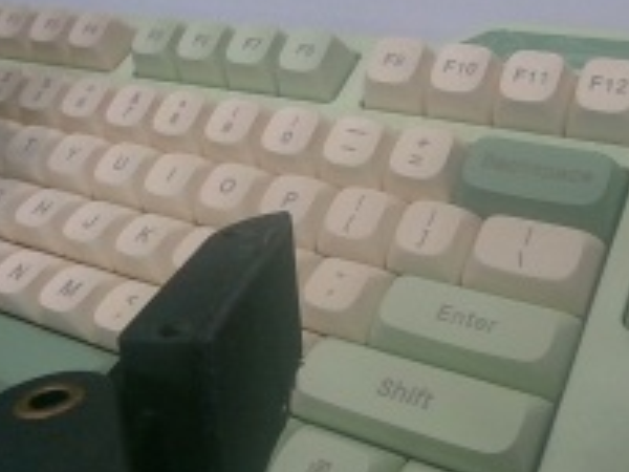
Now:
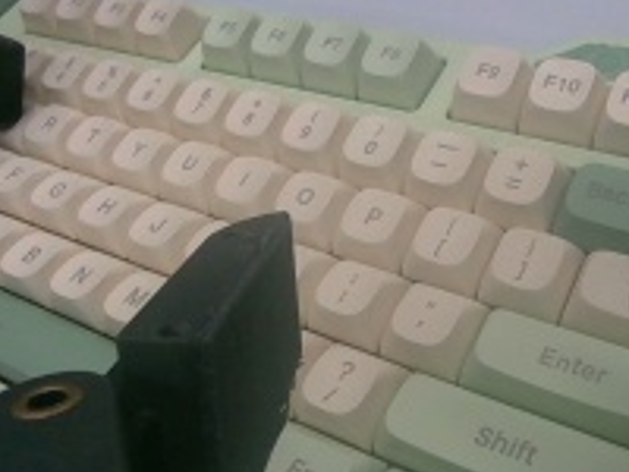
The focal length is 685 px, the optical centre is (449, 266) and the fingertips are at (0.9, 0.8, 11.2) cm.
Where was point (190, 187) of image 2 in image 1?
[121, 184]
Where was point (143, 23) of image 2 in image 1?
[75, 36]
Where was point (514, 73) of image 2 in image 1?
[417, 61]
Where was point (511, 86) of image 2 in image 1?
[414, 72]
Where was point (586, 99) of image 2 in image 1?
[482, 79]
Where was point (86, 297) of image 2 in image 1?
[23, 291]
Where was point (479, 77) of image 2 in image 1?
[385, 66]
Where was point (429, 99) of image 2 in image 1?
[344, 90]
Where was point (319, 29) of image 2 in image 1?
[240, 32]
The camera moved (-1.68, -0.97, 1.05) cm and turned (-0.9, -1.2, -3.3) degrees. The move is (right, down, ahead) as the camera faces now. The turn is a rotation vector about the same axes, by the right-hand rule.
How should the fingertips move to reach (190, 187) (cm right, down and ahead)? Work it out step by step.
In image 1: (121, 184)
Lens distortion: small
With the camera's turn undone = (121, 184) rotated by (0.9, 1.2, 3.3) degrees = (143, 156)
Disparity in x = 143 - 190 = -47 px
Pixels from centre = 143 - 449 = -306 px
Depth = (focal length · move right - pixels from centre · move ahead) / disparity = (685 · (-1.68) - (-306) · 1.05) / (-47) = (-1150.8 - (-321.3)) / (-47) = -829.5 / (-47) = 17.6 cm
Right of the camera = (x - centre x) · depth / focal length = (190 - 449) · 17.6 / 685 = -6.7 cm
Down from the camera = (y - centre y) · depth / focal length = (187 - 266) · 17.6 / 685 = -2.0 cm
Offset = (right, down, depth) - fingertips = (-6.7, -2.0, 17.6) - (0.9, 0.8, 11.2) = (-7.6, -2.8, 6.4) cm
Would the fingertips close on that exact spot? no
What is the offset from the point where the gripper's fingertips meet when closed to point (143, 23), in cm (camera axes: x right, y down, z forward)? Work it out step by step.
In image 1: (75, 36)
Lens distortion: small
With the camera's turn undone = (75, 36) rotated by (0.9, 1.2, 3.3) degrees = (105, 6)
Disparity in x = 105 - 143 = -38 px
Pixels from centre = 105 - 449 = -344 px
Depth = (focal length · move right - pixels from centre · move ahead) / disparity = (685 · (-1.68) - (-344) · 1.05) / (-38) = (-1150.8 - (-361.2)) / (-38) = -789.6 / (-38) = 20.8 cm
Right of the camera = (x - centre x) · depth / focal length = (143 - 449) · 20.8 / 685 = -9.3 cm
Down from the camera = (y - centre y) · depth / focal length = (23 - 266) · 20.8 / 685 = -7.4 cm
Offset = (right, down, depth) - fingertips = (-9.3, -7.4, 20.8) - (0.9, 0.8, 11.2) = (-10.2, -8.2, 9.6) cm
Would the fingertips close on that exact spot? no
